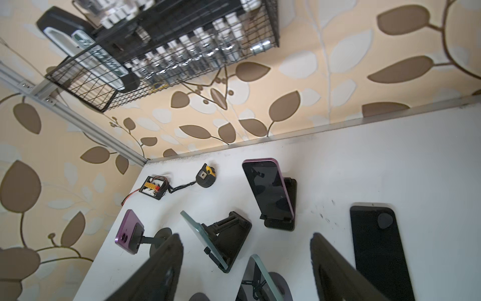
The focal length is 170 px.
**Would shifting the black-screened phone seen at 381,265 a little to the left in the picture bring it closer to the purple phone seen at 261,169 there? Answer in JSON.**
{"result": "yes"}

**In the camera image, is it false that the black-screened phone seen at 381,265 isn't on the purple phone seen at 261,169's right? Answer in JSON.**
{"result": "yes"}

